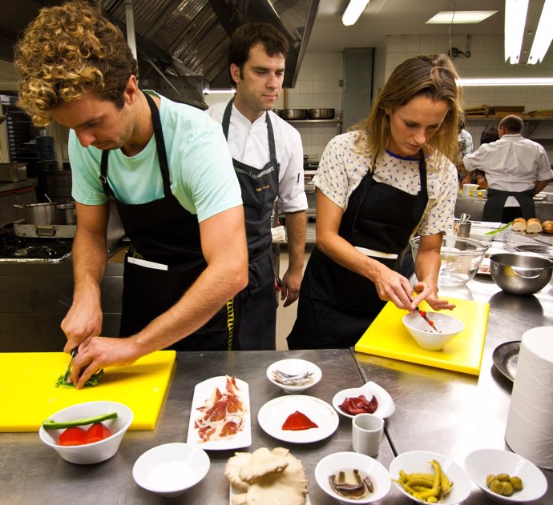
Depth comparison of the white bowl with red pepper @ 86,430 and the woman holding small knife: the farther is the woman holding small knife.
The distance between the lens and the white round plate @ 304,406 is 4.4 ft.
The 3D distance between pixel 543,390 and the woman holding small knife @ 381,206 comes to 3.0 ft.
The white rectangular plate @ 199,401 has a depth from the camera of 4.5 ft.
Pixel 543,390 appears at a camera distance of 3.9 ft.
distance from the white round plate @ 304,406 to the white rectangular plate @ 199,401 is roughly 0.7 ft
